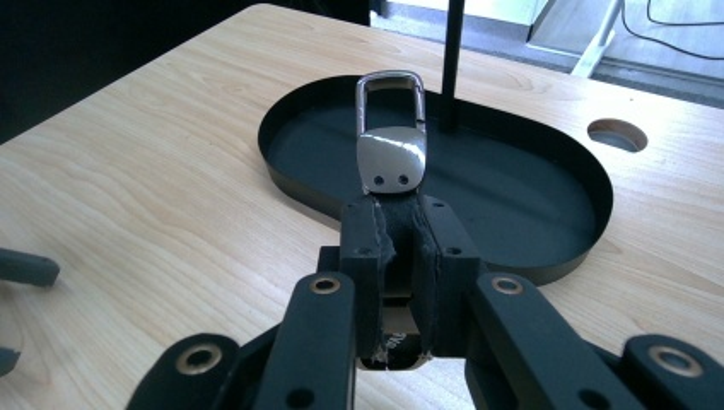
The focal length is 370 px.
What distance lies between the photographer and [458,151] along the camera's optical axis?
34.2 centimetres

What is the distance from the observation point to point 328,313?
0.06m

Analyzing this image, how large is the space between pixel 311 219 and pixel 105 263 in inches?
6.56

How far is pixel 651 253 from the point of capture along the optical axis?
263mm

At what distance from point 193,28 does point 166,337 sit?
3.741 ft

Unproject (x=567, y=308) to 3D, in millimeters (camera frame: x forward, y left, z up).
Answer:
(242, -135, -68)

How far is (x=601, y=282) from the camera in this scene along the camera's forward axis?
252 millimetres

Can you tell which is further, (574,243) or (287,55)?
(287,55)

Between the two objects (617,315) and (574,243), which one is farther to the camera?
(574,243)

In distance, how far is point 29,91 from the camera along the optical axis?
2.694ft

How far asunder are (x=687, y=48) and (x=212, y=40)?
190.5cm

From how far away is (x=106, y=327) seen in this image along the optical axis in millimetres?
257

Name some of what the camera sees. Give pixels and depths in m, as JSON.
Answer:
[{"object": "thin black upright rod", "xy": [449, 65], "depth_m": 0.302}]

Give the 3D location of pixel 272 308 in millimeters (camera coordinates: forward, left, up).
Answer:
(258, 62, -72)

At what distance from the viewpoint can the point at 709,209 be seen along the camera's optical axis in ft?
0.93

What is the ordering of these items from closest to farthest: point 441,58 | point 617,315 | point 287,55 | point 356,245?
point 356,245 → point 617,315 → point 441,58 → point 287,55

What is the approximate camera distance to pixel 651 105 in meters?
0.37

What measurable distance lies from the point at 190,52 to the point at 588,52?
157.2 centimetres
